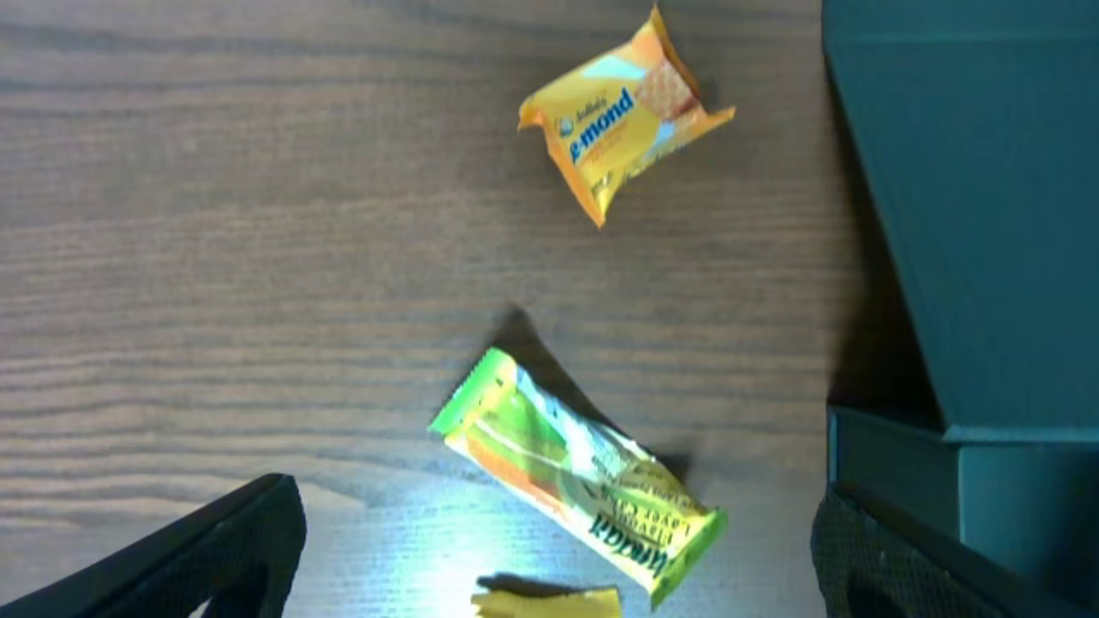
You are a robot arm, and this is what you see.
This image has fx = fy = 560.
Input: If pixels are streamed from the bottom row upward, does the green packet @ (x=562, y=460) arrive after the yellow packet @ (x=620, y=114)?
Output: no
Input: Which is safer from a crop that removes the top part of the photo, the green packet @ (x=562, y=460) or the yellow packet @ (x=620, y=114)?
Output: the green packet
